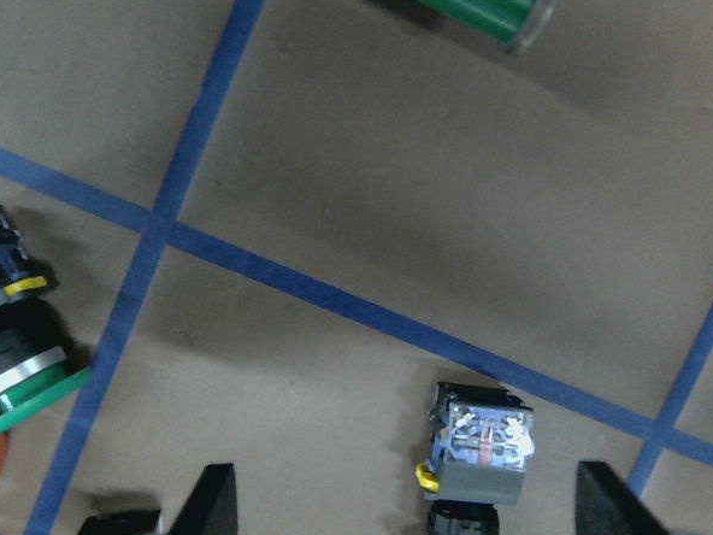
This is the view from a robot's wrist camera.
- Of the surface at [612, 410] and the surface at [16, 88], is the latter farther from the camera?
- no
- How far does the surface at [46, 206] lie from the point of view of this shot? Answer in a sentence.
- As far as I can tell, the surface at [46, 206] is 0.216 meters from the camera.
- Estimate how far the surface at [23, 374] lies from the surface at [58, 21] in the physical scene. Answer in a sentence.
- The straight-line distance between the surface at [58, 21] and the surface at [23, 374] is 0.129 meters.
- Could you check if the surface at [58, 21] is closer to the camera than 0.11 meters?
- no
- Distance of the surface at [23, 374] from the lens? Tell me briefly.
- The depth at the surface at [23, 374] is 0.194 meters.
